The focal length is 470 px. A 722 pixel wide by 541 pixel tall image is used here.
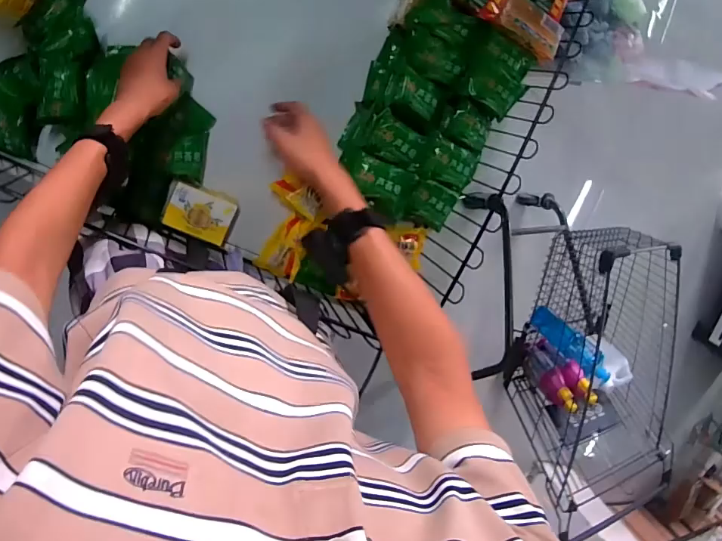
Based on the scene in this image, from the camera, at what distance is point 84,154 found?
35.8 cm

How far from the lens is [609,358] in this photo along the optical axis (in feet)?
4.715

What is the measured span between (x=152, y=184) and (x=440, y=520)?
21.79 inches

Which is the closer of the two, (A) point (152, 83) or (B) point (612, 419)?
(A) point (152, 83)

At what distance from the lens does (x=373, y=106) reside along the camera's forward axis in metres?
0.644

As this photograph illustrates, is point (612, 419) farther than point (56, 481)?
Yes

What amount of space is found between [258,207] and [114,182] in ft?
1.025

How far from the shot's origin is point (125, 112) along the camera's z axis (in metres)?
0.427

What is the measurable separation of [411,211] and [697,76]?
0.844 meters

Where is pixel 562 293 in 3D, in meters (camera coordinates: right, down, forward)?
(0.584, 0.073, 1.259)

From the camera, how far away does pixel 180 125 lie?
0.583 metres

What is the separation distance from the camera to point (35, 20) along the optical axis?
435 mm

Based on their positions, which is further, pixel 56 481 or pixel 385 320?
pixel 385 320

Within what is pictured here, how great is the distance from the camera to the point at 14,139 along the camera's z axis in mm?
488

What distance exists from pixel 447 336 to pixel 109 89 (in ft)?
1.709

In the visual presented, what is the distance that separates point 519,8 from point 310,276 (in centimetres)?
54.4

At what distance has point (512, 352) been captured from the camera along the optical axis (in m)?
1.363

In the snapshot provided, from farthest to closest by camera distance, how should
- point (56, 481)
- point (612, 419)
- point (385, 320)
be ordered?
point (612, 419) > point (385, 320) > point (56, 481)

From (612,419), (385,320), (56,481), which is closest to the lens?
(56,481)

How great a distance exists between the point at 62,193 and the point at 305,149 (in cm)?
28.2

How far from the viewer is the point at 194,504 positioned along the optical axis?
0.176m

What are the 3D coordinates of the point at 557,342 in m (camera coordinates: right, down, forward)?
(0.538, 0.200, 1.179)

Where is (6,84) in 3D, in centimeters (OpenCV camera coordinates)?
(-47.5, -24.7, 45.2)
